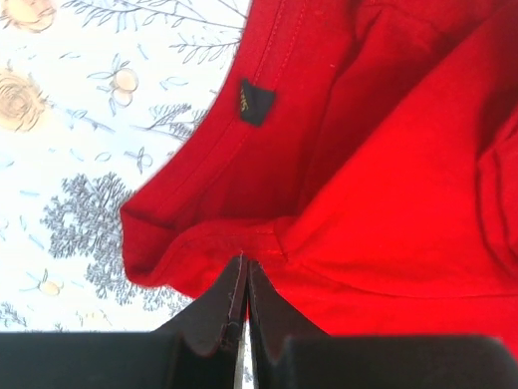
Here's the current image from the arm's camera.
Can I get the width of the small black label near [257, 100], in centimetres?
Side to side, the width of the small black label near [257, 100] is about 1.4 centimetres.
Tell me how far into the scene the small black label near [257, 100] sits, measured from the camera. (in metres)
The distance between the lens and the small black label near [257, 100] is 0.174 metres.
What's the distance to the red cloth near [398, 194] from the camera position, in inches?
The range from the camera to the red cloth near [398, 194] is 7.0 inches.
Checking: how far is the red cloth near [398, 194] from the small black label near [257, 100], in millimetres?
A string stretched from the red cloth near [398, 194] to the small black label near [257, 100] would measure 77 millimetres.
